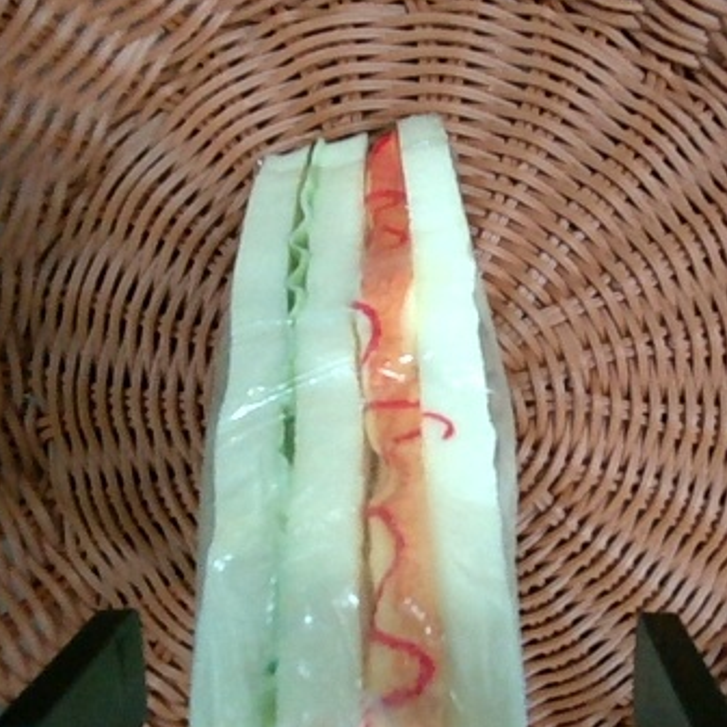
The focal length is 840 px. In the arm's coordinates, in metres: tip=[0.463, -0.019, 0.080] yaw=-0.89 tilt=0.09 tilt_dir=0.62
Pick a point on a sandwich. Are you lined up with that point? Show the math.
Sandwich: pixel (355, 526)
Where the gripper would land: (395, 632)
Error right in the picture ≈ -0.004 m
Error up in the picture ≈ 0.028 m
Picture right, in the arm's axes = (cos(yaw), sin(yaw)) = (cos(-0.89), sin(-0.89)) = (0.629, -0.777)
Picture up, in the arm's axes = (-sin(yaw), cos(yaw)) = (0.777, 0.629)
Move = error right × picture right + error up × picture up = -0.004 × (0.629, -0.777) + 0.028 × (0.777, 0.629) = (0.019, 0.021) m
Target = tip + move = (0.463, -0.019) + (0.019, 0.021) = (0.482, 0.002) m
Distance to move = √(0.019² + 0.021²) = 0.028 m
Lined up (within 0.02 m)? 0.028 ≥ 0.02, so no
